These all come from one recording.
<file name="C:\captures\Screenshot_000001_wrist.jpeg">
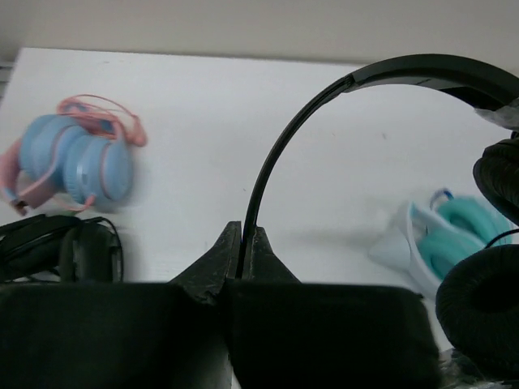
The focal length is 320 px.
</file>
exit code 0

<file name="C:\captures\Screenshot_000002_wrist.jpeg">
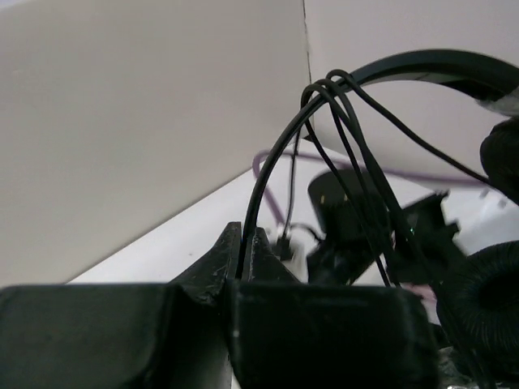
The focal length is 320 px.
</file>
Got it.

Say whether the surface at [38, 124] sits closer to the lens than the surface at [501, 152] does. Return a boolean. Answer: false
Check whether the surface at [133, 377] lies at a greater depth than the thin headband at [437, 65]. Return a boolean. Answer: false
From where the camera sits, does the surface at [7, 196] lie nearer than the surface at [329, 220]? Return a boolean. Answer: false
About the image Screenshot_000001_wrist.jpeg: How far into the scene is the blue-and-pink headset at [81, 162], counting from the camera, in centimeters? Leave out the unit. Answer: 34.5
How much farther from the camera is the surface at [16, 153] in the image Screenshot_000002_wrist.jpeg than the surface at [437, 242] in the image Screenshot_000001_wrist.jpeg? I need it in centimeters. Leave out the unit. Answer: 17.5
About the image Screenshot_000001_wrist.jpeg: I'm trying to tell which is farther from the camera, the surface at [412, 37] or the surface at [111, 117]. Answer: surface at [412, 37]
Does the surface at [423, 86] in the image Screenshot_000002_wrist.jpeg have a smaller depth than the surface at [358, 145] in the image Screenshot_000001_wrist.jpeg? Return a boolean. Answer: false
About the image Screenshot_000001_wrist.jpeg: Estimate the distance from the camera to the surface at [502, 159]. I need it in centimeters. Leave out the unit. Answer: 13.8
